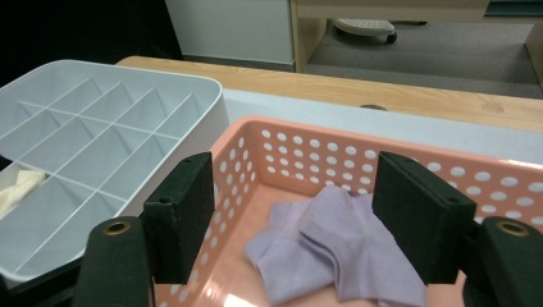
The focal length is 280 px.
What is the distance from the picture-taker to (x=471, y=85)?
1.287 m

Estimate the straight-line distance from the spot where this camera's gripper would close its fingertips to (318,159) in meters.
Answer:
0.133

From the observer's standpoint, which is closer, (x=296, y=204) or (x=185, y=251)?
(x=185, y=251)

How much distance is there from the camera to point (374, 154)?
0.213 m

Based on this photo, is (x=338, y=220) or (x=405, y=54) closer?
(x=338, y=220)

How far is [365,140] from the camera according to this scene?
209mm

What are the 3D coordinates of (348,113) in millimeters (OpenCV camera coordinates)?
(102, -53, 360)

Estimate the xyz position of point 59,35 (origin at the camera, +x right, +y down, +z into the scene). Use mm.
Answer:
(-802, -455, 1049)

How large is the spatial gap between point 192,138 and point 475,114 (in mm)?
353

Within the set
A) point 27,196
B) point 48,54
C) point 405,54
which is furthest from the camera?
point 405,54

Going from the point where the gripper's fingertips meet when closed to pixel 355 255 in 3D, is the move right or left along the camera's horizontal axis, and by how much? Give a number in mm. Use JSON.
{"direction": "right", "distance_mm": 54}

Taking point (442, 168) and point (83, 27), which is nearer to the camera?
point (442, 168)

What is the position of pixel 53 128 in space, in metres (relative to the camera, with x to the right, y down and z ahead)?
(-0.290, -0.035, 0.368)

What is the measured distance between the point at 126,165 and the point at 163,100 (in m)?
0.130

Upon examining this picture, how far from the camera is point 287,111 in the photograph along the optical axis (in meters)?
0.379

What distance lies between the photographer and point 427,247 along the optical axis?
0.073m

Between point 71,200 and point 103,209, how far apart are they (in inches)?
2.50

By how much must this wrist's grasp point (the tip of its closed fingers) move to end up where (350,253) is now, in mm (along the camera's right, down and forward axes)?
(50, 65, 91)

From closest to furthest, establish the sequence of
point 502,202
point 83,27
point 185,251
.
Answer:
point 185,251 → point 502,202 → point 83,27

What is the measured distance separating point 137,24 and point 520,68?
186.1 cm

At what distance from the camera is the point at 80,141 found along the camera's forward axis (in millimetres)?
344

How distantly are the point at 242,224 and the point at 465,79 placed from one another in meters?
1.489

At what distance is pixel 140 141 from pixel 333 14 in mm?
1224

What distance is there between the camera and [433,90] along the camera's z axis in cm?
40.1

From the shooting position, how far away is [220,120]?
29.7cm

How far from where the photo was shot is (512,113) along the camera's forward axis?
348 millimetres

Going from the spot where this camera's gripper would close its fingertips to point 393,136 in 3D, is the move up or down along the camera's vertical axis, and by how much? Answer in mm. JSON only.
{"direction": "up", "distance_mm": 29}
